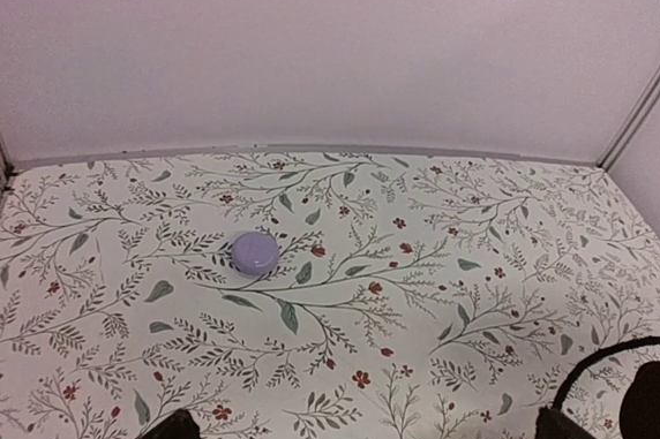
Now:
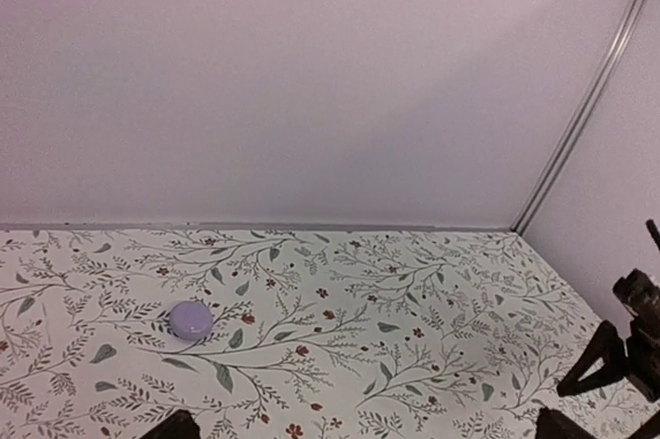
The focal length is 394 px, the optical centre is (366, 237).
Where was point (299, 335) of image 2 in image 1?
[373, 271]
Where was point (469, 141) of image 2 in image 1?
[560, 65]
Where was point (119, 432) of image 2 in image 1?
[173, 377]
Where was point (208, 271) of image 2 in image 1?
[276, 197]
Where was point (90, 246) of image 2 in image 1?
[148, 174]
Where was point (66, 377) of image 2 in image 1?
[119, 318]
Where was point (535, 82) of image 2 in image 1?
[633, 8]
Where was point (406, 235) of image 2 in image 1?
[490, 163]
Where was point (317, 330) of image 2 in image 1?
[393, 265]
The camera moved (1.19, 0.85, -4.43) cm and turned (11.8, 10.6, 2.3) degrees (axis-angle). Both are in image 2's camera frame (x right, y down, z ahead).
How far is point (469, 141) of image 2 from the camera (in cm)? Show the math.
Same point in image 1: (560, 65)
Lens distortion: too large to triangulate
Depth ≈ 72.2 cm
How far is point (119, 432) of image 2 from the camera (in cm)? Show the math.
Same point in image 1: (173, 377)
Lens distortion: too large to triangulate
Depth ≈ 27.3 cm
